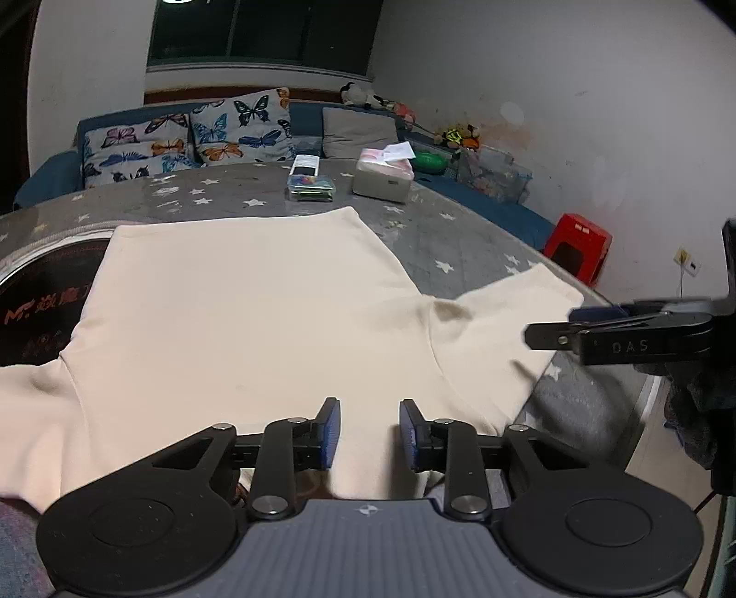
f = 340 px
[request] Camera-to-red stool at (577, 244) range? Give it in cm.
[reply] 152 centimeters
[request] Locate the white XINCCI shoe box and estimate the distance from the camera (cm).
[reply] can't see any white XINCCI shoe box
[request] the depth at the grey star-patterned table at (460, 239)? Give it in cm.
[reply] 44 centimeters
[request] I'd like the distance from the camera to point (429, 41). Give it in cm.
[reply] 205 centimeters
